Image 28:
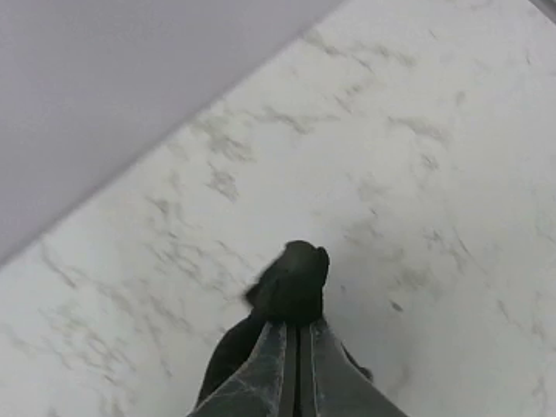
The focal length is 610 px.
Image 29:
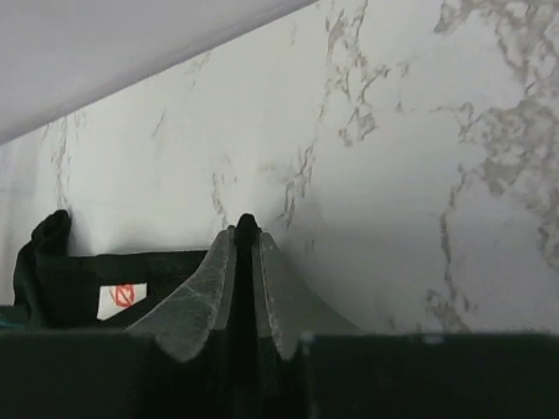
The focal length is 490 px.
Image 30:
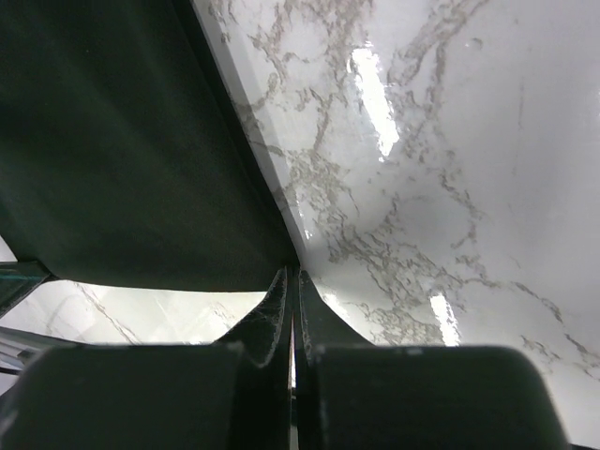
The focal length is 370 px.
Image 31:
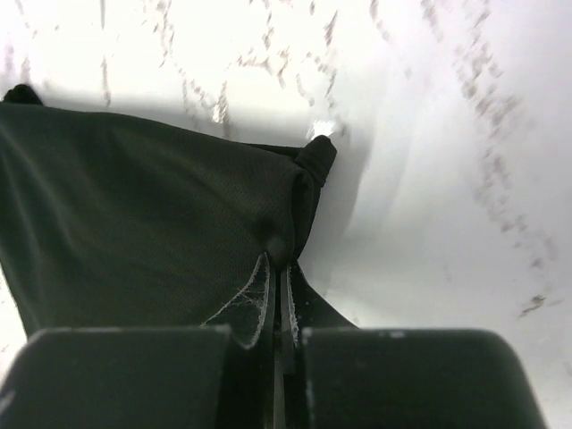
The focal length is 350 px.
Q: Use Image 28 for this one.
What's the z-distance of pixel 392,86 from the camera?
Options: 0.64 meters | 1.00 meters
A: 0.64 meters
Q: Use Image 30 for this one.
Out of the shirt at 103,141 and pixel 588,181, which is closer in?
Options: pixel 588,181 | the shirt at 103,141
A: pixel 588,181
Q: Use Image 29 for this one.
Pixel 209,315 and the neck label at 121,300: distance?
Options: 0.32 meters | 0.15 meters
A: 0.15 meters
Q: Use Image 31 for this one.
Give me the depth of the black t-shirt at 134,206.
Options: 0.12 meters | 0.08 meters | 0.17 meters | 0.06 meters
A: 0.17 meters
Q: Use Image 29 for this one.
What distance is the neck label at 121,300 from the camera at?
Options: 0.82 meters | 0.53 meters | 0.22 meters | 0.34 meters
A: 0.22 meters
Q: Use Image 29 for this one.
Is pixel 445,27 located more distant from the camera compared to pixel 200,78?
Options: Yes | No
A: No
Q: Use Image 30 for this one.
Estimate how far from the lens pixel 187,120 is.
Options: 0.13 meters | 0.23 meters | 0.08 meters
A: 0.13 meters
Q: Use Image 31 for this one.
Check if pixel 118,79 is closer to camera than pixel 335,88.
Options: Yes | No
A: No
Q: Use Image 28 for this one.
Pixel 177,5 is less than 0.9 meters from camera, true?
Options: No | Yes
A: Yes
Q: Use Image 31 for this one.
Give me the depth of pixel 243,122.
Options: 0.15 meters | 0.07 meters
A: 0.15 meters
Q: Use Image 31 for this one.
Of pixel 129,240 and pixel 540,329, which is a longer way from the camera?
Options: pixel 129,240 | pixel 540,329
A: pixel 129,240
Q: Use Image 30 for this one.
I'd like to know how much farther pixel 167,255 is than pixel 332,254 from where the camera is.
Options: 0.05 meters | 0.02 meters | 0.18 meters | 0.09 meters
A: 0.05 meters
